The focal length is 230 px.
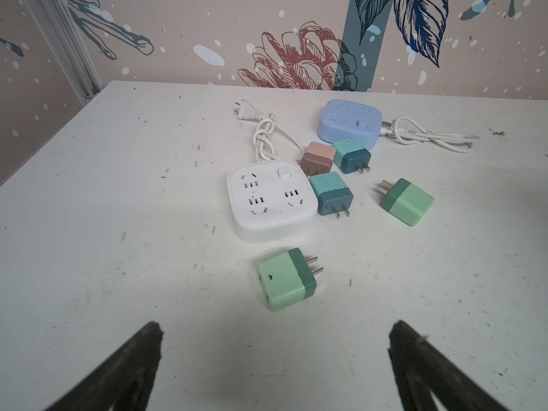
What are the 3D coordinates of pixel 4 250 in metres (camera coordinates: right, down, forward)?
(-0.283, 0.045, 0.243)

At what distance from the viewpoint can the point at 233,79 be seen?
0.520m

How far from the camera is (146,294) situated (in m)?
0.222

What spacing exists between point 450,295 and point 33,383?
0.365 m

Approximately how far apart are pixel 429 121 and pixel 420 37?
0.581 feet

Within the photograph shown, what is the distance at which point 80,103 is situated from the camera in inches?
20.04

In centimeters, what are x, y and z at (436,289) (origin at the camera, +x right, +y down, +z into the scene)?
(16.4, 7.9, 23.6)

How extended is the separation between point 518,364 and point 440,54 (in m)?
0.546

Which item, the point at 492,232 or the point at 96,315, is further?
the point at 492,232

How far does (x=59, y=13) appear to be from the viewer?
16.55 inches

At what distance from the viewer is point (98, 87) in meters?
0.517

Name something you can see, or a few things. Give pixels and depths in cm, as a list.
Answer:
- blue socket (348, 122): 37.0 cm
- white square socket (273, 203): 25.7 cm

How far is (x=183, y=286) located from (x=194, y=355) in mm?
59

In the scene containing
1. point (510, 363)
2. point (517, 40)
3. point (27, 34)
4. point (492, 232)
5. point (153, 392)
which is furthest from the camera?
point (517, 40)

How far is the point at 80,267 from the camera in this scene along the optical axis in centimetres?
23.5

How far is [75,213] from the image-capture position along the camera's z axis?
275mm

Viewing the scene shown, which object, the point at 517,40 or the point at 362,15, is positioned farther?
the point at 517,40

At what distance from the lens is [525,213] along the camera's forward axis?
306mm
